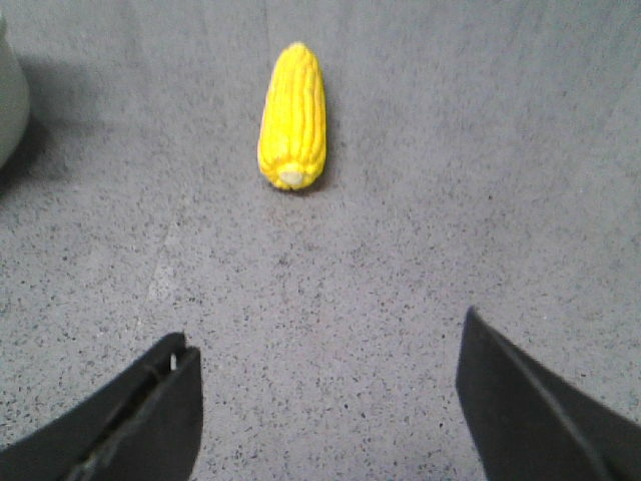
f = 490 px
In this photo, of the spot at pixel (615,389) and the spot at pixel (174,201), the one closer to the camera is the spot at pixel (615,389).
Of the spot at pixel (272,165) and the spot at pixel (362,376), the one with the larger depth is the spot at pixel (272,165).
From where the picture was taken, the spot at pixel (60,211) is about 14.2 in away.
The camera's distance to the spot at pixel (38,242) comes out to 13.5 in.
